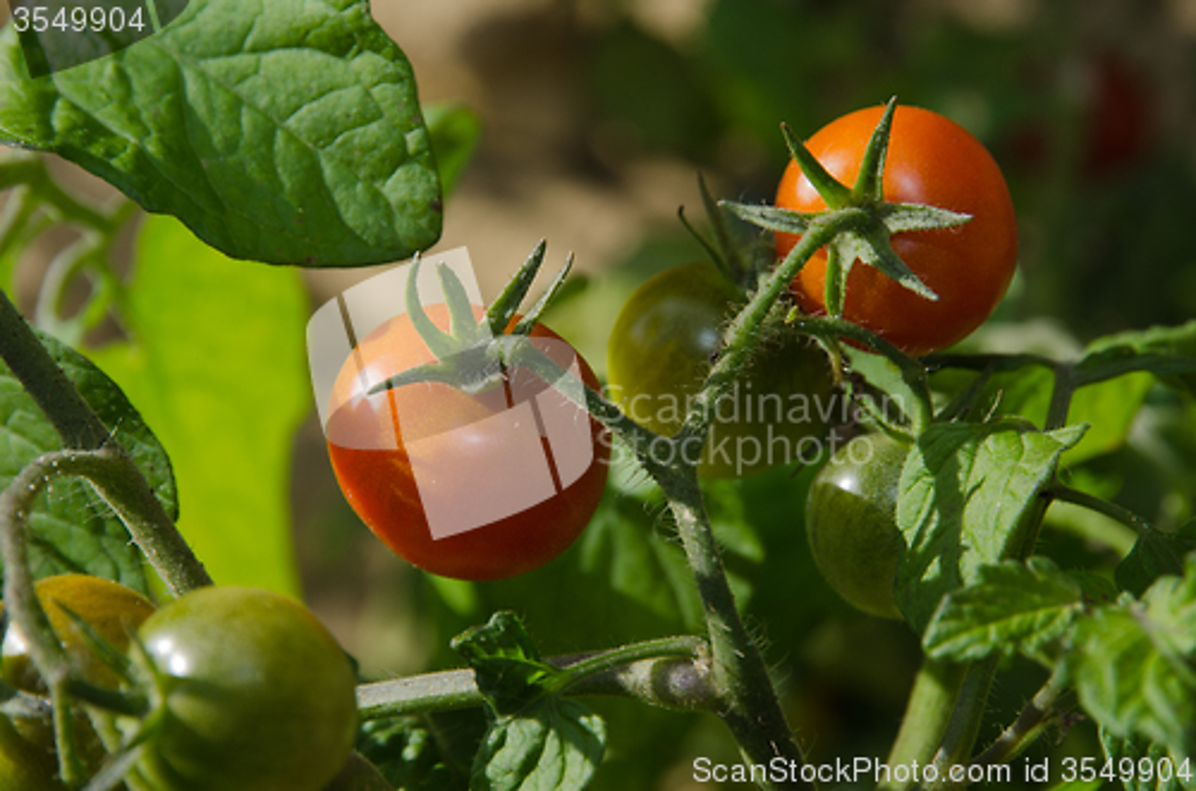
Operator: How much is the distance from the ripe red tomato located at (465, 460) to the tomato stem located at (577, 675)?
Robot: approximately 2.4 centimetres
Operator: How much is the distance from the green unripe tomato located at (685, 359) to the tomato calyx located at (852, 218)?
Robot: approximately 2.8 centimetres
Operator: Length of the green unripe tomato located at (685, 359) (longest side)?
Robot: approximately 2.7 centimetres
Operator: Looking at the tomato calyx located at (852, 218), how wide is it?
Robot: approximately 2.4 centimetres
